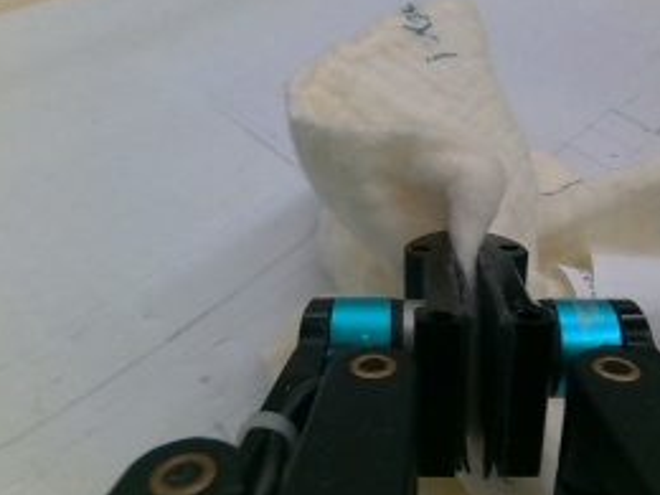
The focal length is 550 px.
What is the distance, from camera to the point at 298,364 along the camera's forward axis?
3.24 inches

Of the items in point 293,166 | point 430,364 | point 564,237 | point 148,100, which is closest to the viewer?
point 430,364

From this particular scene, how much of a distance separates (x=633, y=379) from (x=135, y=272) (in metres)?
0.162

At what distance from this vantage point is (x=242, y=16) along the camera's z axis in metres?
0.309

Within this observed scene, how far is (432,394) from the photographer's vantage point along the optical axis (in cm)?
8.0

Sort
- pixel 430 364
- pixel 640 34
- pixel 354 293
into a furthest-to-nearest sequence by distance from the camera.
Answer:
pixel 640 34 → pixel 354 293 → pixel 430 364

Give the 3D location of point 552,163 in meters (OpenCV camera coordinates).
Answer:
(0.091, -0.034, 0.215)

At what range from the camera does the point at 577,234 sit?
14.6 cm

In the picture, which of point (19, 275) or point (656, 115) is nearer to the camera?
point (19, 275)

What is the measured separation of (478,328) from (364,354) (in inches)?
0.88

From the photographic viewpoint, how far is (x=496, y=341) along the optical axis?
79mm

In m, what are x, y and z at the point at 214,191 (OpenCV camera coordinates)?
(-0.042, -0.021, 0.216)

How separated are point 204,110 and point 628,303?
0.209m

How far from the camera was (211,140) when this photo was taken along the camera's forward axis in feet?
0.777

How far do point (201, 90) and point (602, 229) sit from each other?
0.625 feet

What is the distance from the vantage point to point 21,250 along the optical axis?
20.0 cm

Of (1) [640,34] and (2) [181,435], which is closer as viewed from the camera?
(2) [181,435]

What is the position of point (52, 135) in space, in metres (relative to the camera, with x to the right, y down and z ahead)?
(-0.112, -0.045, 0.242)

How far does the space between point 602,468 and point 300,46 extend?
26.5 cm

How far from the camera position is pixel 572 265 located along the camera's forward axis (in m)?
0.147

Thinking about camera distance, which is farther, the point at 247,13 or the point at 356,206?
the point at 247,13

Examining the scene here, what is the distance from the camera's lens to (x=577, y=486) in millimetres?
70

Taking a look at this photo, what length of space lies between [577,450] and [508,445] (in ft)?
0.038
